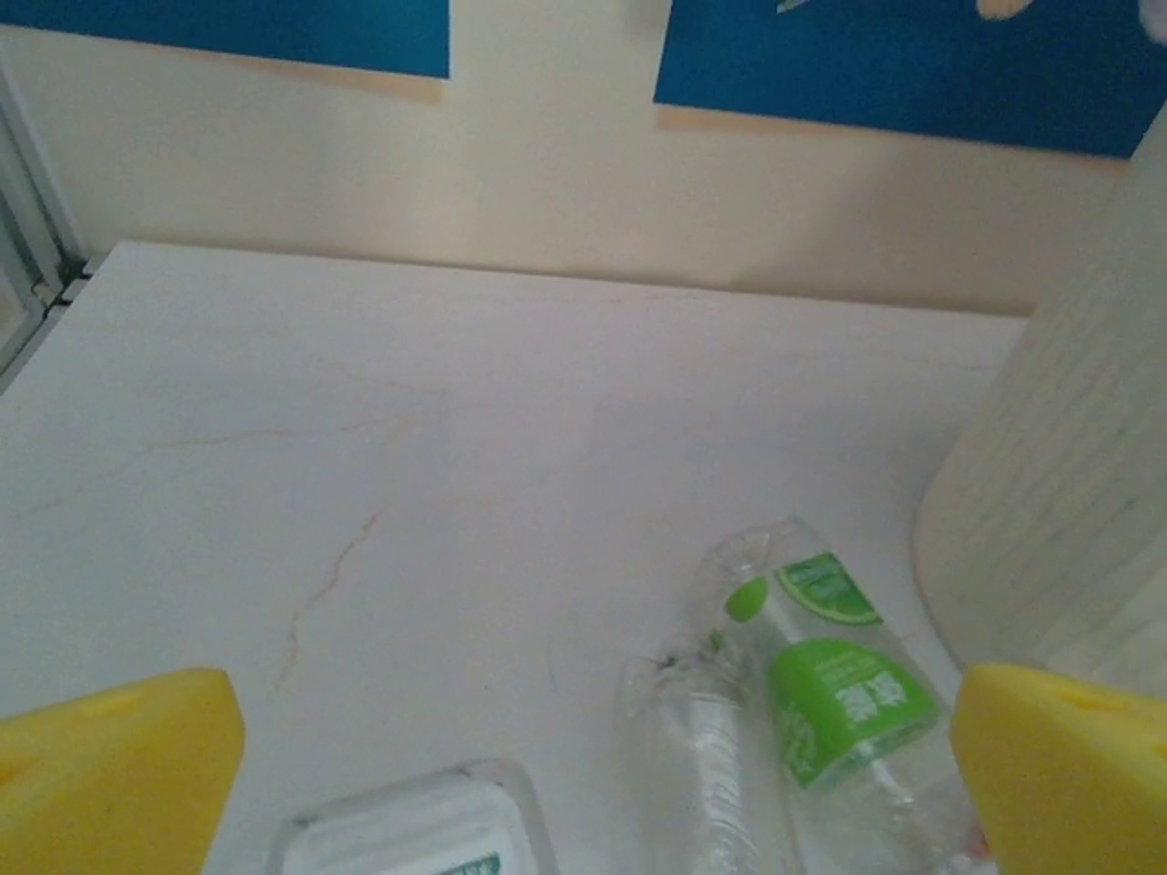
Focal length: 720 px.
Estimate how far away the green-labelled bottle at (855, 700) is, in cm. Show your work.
True span ≈ 6.0 cm
Edges: (779, 743), (916, 667)
Span in pixels = √((916 - 779)² + (743 - 667)²) = 157 px
Distance from the camera = focal length · true span / span in pixels = 720 · 6.0 / 157 = 27.5 cm
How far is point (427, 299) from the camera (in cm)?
47.8
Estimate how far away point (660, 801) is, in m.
0.253
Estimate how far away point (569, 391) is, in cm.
43.6
